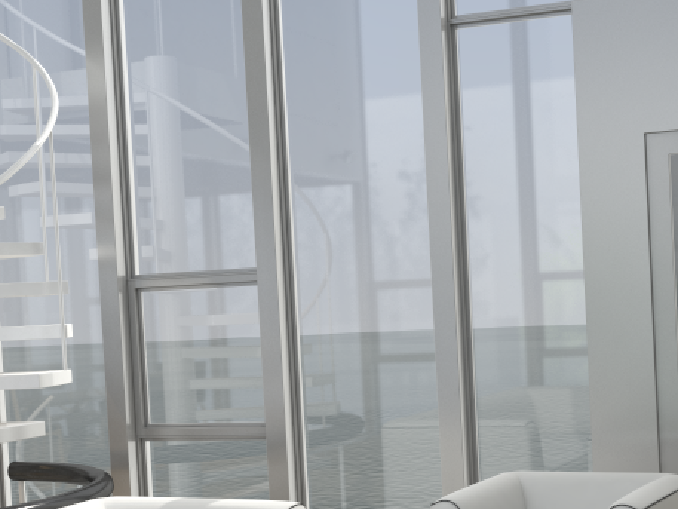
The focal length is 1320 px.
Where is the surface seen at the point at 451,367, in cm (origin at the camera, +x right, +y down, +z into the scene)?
(52, 52, 602)

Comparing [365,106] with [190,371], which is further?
[190,371]

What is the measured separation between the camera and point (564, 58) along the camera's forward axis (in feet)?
19.4

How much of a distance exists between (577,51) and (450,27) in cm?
66

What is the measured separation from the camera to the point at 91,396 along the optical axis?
23.1ft

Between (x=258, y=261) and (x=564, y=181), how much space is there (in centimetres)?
155

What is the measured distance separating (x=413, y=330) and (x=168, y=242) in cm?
141

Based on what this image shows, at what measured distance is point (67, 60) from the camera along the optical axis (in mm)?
7099

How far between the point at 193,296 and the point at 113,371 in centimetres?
57

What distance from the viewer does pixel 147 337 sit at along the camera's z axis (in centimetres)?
688

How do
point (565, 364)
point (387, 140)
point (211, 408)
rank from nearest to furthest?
point (565, 364)
point (387, 140)
point (211, 408)

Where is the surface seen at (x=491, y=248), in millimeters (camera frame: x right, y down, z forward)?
(706, -28, 6057)

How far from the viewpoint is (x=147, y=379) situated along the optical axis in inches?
271

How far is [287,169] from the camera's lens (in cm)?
653

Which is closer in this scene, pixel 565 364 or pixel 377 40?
pixel 565 364

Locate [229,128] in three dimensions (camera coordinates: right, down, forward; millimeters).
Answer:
(-537, -621, 6673)

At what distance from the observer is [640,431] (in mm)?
5626

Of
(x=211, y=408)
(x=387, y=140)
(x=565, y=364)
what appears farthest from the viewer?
(x=211, y=408)

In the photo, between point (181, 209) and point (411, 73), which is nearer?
point (411, 73)

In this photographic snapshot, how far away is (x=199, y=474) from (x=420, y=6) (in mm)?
2577

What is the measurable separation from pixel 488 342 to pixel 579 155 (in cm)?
97

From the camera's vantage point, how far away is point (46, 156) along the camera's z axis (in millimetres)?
7158

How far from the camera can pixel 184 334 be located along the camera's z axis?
6.78 metres
